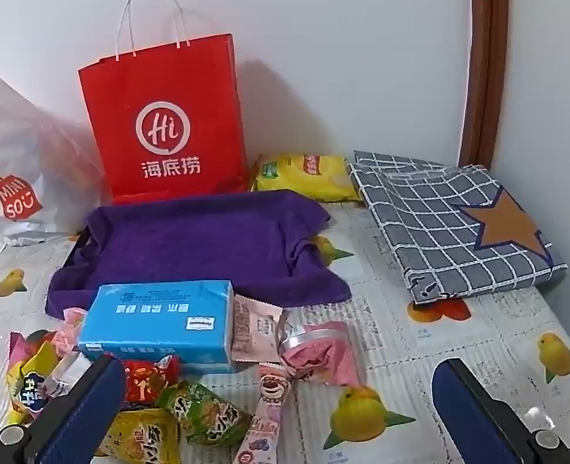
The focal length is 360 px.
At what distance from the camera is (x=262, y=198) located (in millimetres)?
561

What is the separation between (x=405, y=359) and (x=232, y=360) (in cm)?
17.6

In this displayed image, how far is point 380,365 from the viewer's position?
0.34m

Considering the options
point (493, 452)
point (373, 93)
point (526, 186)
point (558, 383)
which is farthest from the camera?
point (373, 93)

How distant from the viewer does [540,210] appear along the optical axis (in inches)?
19.64

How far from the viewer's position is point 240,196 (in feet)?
1.83

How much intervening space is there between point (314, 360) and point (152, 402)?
15.7 centimetres

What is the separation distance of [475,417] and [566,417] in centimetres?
33.1

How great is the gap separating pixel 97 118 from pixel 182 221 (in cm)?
21.4

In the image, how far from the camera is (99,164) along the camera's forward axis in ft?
2.05

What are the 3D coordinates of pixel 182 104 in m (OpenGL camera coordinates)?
(-0.143, 0.182, -0.477)

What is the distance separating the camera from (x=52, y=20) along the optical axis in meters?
0.47

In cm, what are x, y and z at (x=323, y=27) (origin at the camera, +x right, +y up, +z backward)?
(6.7, 35.3, -55.0)

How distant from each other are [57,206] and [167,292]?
0.32m

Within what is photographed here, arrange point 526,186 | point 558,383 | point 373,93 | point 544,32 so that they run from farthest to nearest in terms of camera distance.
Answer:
point 373,93 > point 526,186 > point 544,32 > point 558,383

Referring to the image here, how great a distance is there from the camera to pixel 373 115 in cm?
64.5

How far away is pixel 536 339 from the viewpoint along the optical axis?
1.109ft

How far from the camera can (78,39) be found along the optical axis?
498mm

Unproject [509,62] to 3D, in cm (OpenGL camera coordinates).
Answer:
(41.1, 31.7, -51.7)

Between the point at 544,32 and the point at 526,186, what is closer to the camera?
the point at 544,32

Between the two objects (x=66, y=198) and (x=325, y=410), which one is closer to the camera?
(x=325, y=410)

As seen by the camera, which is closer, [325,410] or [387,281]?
[325,410]

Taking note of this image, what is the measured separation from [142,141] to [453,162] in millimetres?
611
